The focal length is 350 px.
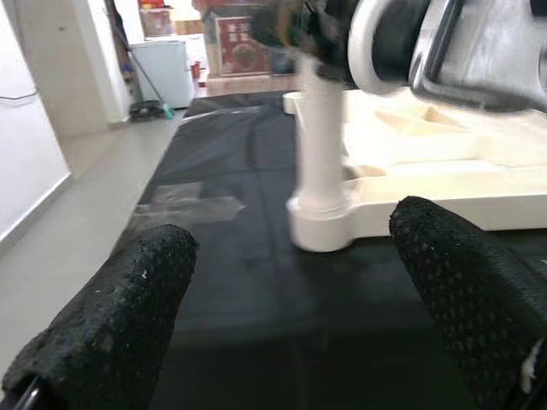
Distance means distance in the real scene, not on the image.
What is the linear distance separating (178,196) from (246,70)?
34.30 inches

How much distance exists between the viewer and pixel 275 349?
21.8cm

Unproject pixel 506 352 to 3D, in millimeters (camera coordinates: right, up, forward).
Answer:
(39, -25, 59)

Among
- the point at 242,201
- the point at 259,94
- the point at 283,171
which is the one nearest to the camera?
the point at 242,201

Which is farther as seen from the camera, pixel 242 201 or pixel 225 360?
pixel 242 201

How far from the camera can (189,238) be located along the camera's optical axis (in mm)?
96

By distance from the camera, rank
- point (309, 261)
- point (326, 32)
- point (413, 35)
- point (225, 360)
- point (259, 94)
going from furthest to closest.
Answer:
point (259, 94) → point (309, 261) → point (225, 360) → point (326, 32) → point (413, 35)

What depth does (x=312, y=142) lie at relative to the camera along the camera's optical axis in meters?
0.26

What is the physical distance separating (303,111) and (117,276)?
8.12 inches

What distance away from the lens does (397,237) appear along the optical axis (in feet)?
0.32

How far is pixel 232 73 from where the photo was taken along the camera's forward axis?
1148 millimetres

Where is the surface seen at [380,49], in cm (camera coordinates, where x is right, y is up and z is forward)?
(4.9, 7.3, 16.2)

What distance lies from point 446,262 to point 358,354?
169mm

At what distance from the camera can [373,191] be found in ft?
1.03

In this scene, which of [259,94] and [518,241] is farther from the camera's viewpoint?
[259,94]

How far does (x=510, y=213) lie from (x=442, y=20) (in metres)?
0.21

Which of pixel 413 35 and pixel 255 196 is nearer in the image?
pixel 413 35

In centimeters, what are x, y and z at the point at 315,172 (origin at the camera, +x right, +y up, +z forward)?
(3.0, 2.4, 26.5)

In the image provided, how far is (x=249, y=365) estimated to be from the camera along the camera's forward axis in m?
0.22

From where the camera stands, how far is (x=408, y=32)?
5.95 inches

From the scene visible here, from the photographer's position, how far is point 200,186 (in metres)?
0.41

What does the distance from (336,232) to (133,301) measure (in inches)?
8.80

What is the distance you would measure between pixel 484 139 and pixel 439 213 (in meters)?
0.40
